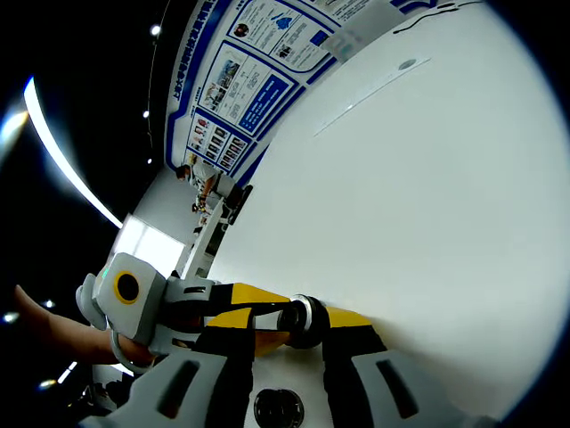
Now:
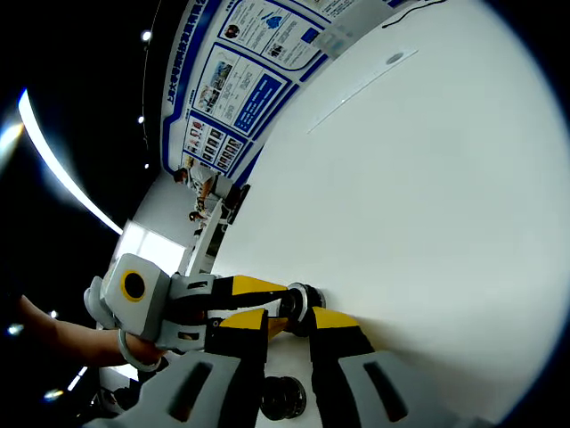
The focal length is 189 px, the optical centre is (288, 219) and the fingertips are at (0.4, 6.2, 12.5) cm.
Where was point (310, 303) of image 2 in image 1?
[315, 316]
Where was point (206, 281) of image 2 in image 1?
[204, 286]
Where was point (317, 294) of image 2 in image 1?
[322, 307]
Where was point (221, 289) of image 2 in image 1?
[219, 296]
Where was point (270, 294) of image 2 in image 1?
[271, 305]
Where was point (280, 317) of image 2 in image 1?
[282, 331]
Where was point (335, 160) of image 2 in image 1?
[342, 167]
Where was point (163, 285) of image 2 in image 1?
[158, 288]
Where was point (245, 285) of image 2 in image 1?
[245, 294]
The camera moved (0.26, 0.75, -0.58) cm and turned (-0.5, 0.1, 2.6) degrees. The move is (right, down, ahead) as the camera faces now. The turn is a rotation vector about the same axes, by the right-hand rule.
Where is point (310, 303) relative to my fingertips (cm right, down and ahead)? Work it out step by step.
Same point in image 1: (315, 316)
Lens distortion: too large to triangulate
Estimated depth ≈ 12.2 cm
Right of the camera ≈ 1.6 cm
Down from the camera ≈ 5.8 cm
Offset = (right, down, depth) − fingertips = (1.6, 5.8, 12.2) − (0.4, 6.2, 12.5) = (1.2, -0.4, -0.3) cm
Between the fingers? yes
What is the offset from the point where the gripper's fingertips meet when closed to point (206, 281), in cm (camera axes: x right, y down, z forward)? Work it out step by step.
Same point in image 1: (204, 286)
Lens distortion: too large to triangulate
Estimated depth ≈ 15.7 cm
Right of the camera ≈ -7.7 cm
Down from the camera ≈ 5.7 cm
Offset = (right, down, depth) − fingertips = (-7.7, 5.7, 15.7) − (0.4, 6.2, 12.5) = (-8.1, -0.5, 3.2) cm
Between the fingers? no
